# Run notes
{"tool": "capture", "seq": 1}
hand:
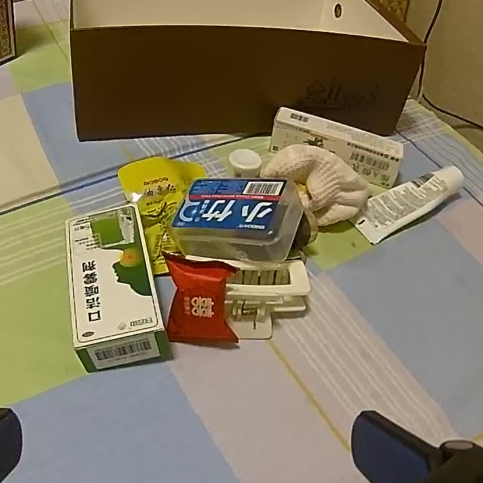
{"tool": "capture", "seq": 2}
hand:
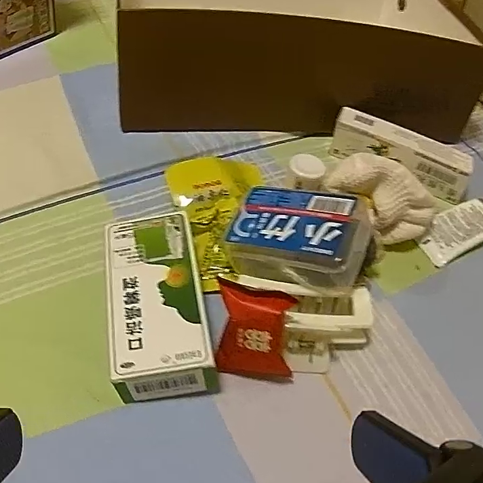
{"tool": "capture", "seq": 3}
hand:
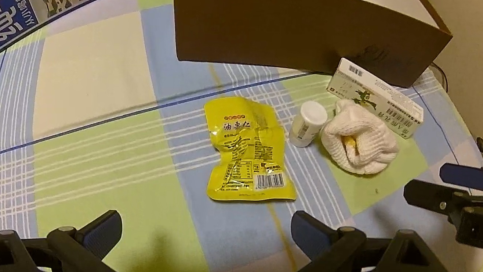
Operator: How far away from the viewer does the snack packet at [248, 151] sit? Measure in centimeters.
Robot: 24.7 centimeters
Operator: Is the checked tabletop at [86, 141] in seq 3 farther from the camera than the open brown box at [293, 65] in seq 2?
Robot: No
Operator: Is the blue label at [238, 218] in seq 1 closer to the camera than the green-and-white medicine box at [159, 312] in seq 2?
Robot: No
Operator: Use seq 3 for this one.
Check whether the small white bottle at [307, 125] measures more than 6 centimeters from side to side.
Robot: No
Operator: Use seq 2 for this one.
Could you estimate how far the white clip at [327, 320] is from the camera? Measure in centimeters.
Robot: 29.2 centimeters
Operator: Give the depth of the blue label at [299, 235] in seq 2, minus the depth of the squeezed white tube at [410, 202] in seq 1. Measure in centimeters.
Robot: -13.7 centimeters
